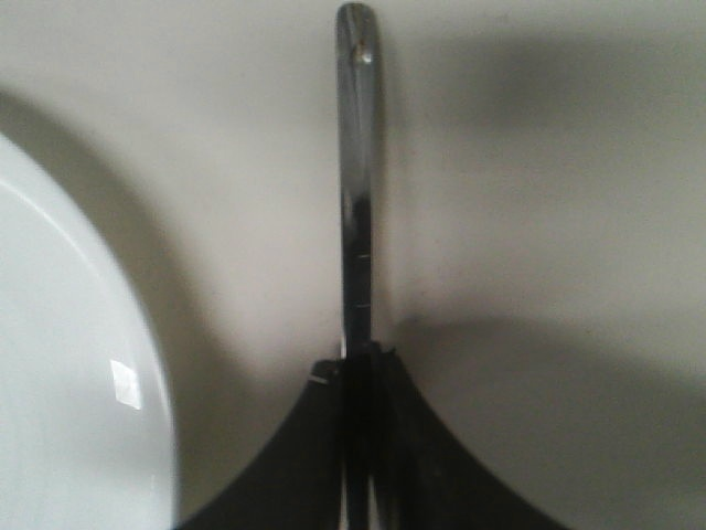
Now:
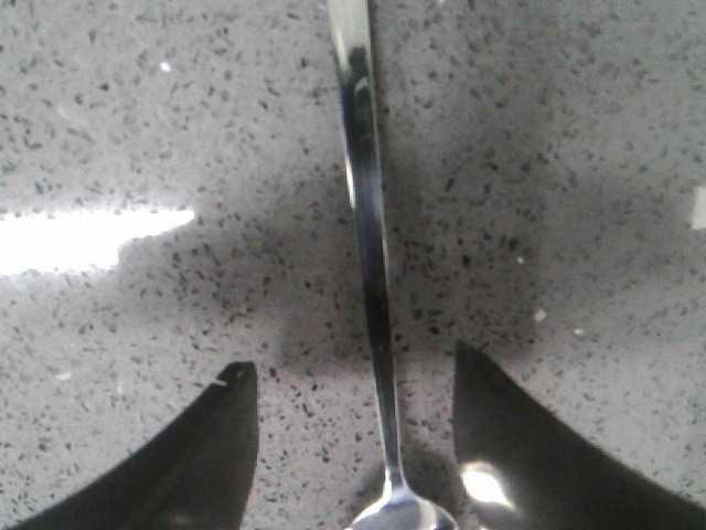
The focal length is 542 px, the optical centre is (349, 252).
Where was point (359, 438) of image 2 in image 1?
out of view
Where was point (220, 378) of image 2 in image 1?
on the gripper
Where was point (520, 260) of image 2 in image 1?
out of view
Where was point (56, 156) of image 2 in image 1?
out of view
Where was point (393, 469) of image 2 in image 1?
out of view
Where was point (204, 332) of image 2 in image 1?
out of view
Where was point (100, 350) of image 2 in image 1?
out of view
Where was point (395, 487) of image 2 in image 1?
out of view
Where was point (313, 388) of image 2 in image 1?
out of view
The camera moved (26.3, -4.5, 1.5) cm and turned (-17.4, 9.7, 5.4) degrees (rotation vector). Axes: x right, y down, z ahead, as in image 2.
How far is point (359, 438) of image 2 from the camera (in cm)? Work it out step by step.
In image 1: out of view, so can't triangulate
Depth ≈ 15.5 cm
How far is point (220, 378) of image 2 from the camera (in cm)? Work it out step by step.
In image 1: it moves with the camera, so can't triangulate
Depth ≈ 10.4 cm
